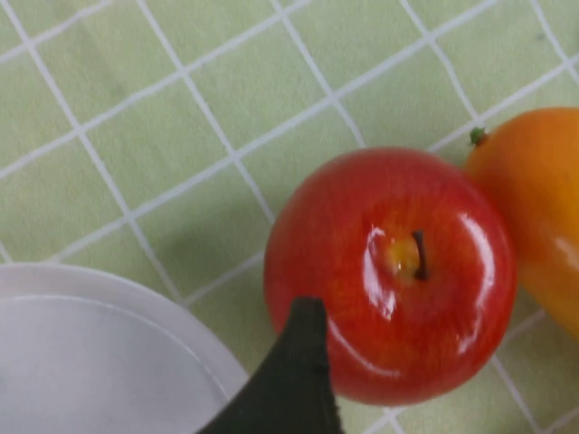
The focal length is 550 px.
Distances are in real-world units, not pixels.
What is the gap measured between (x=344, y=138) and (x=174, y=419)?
0.426ft

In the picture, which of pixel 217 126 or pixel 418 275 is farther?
pixel 217 126

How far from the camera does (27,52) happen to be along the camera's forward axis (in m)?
0.225

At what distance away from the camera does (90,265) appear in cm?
21.6

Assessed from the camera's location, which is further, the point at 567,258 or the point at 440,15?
the point at 440,15

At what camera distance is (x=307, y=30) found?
9.12 inches

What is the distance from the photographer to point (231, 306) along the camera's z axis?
217mm

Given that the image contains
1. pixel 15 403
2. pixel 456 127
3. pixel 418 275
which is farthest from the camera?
pixel 456 127

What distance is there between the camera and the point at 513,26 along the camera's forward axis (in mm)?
236

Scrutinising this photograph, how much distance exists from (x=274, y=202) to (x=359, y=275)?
79 mm

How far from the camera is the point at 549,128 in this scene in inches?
7.02

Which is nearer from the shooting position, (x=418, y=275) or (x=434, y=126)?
(x=418, y=275)

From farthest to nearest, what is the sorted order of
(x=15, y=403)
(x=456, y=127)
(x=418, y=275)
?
(x=456, y=127) → (x=15, y=403) → (x=418, y=275)

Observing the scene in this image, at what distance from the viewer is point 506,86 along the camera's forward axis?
0.234 meters

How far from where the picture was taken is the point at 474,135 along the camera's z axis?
195mm

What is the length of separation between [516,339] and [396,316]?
9.5 cm

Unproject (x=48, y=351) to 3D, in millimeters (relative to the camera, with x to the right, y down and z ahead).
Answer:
(-90, 46, 210)

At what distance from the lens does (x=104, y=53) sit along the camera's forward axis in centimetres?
22.7

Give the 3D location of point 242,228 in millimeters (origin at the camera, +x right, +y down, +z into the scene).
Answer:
(-18, 0, 222)

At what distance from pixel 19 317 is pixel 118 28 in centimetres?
12.2

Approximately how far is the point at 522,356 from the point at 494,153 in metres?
0.090

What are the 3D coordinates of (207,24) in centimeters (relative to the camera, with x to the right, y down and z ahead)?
(-3.3, -8.6, 23.1)

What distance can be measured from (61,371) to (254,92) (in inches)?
5.24
